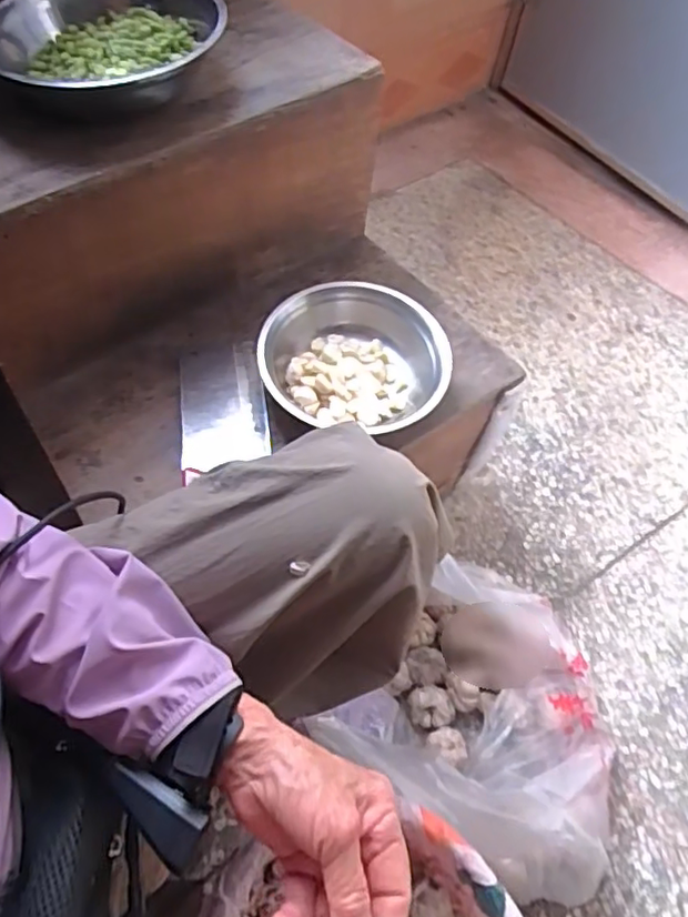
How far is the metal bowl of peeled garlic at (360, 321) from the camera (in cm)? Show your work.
Opposite edges: (255, 358), (453, 359)
Actual size ≈ 22.1 cm
Size in pixels = sqrt((453 - 255)^2 + (359 - 358)^2) = 198 px
Focal length ≈ 650 px
Depth = focal length * actual size / size in pixels = 650 * 22.1 / 198 = 72.6 cm
